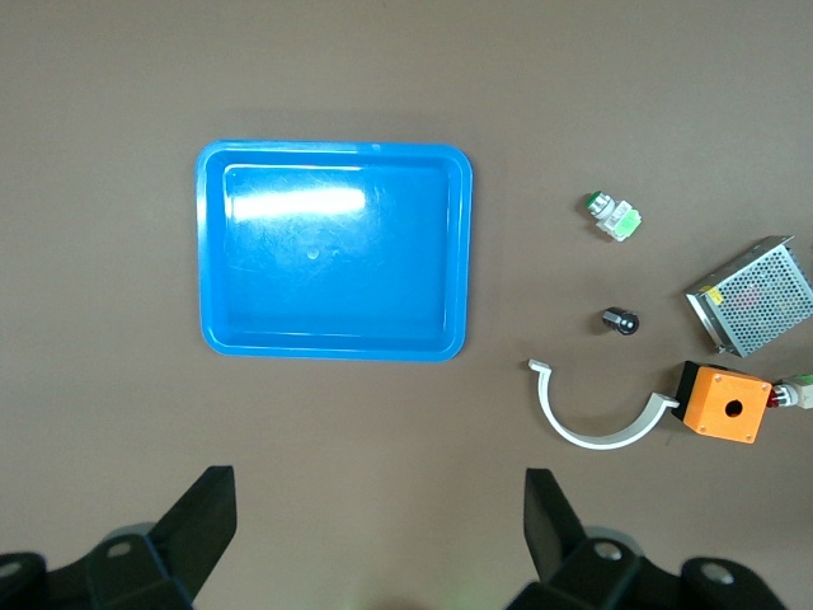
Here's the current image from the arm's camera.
For the blue tray, the width is 33.4 cm.
The distance between the camera and the capacitor at (616, 318) comes out to 59.7 cm.
The blue tray lies at roughly 62.8 cm from the camera.
